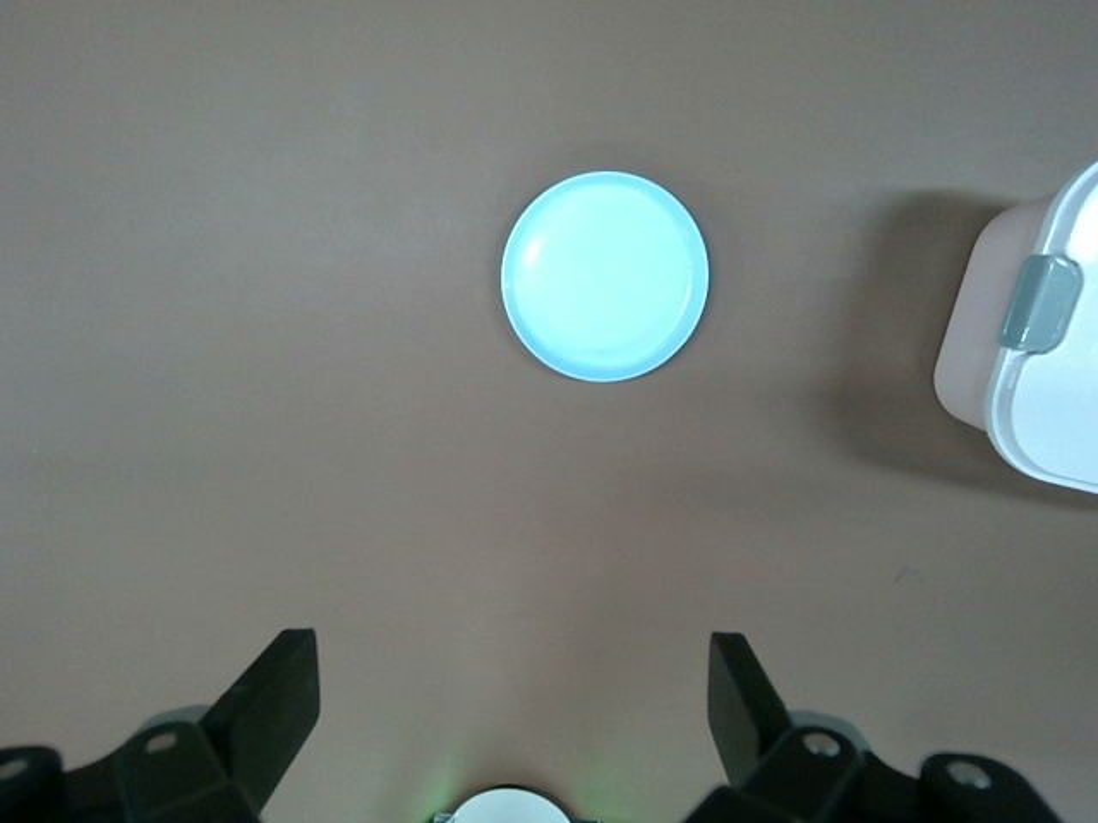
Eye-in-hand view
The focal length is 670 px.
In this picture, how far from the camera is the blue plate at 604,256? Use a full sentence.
In this image, the depth of the blue plate at 604,256 is roughly 60.6cm.

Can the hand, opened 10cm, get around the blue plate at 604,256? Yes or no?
No

